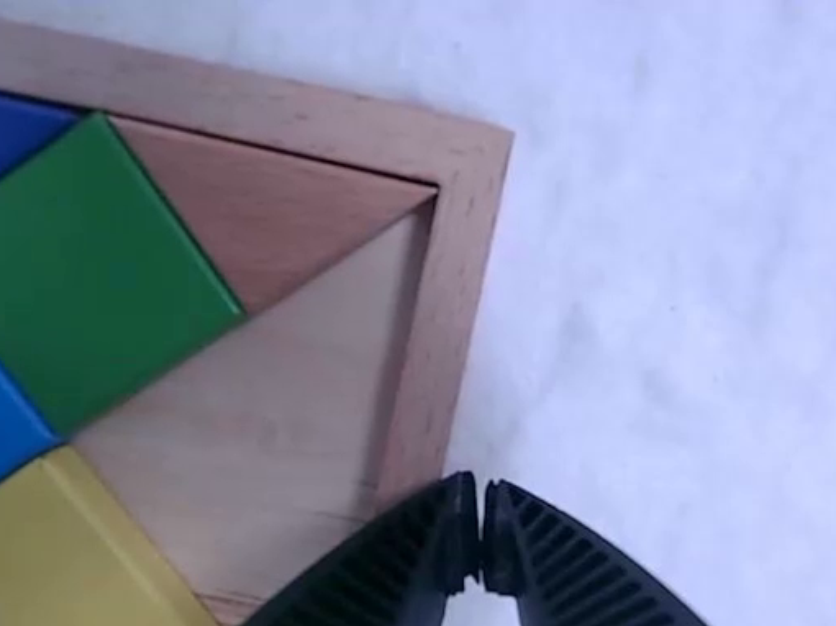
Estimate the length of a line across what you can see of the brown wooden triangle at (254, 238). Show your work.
Actual span ≈ 2.4 cm
Endpoints: (240, 301), (274, 151)
Span in pixels = √((274 - 240)² + (301 - 151)²) = 154 px
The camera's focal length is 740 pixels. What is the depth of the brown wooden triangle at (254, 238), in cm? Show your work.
Distance = focal length × actual span / span in pixels = 740 × 2.4 / 154 = 11.5 cm
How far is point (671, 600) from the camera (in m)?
0.096
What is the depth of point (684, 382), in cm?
13.3
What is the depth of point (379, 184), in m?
0.117
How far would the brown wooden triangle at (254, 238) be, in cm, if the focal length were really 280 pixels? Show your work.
Distance = focal length × actual span / span in pixels = 280 × 2.4 / 154 = 4.4 cm
